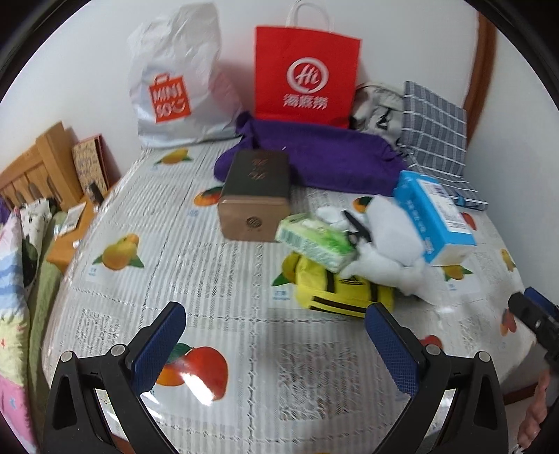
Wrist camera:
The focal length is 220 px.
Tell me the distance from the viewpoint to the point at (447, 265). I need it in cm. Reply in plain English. The distance between the lens and the point at (447, 265) is 25.1 centimetres.
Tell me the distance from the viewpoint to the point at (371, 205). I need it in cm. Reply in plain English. The distance between the lens and the point at (371, 205) is 23.0 centimetres.
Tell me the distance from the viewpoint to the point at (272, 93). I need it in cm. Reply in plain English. The distance between the lens and the point at (272, 93) is 39.3 centimetres.
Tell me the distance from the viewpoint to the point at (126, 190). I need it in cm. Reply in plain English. The distance between the lens and the point at (126, 190) is 32.0 centimetres.
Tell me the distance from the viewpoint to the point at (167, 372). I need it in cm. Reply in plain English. The distance between the lens and the point at (167, 372) is 15.8 centimetres.
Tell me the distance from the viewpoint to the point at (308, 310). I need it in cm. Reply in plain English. The distance between the lens and the point at (308, 310) is 20.9 centimetres.
